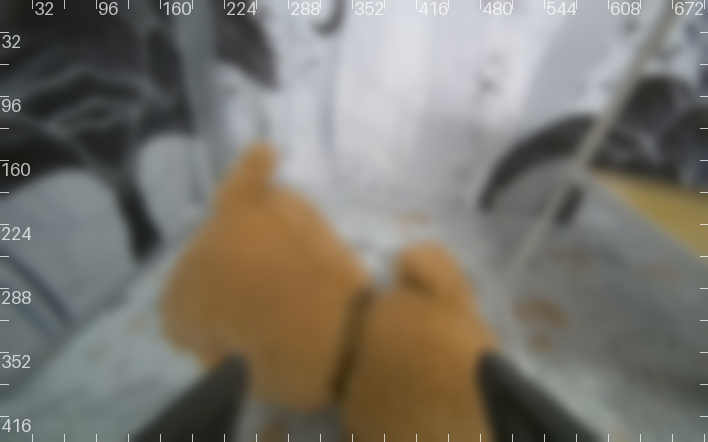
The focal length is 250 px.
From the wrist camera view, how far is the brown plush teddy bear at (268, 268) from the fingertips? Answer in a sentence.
Distance from the claw tips to the brown plush teddy bear at (268, 268) is estimated at 7.9cm.

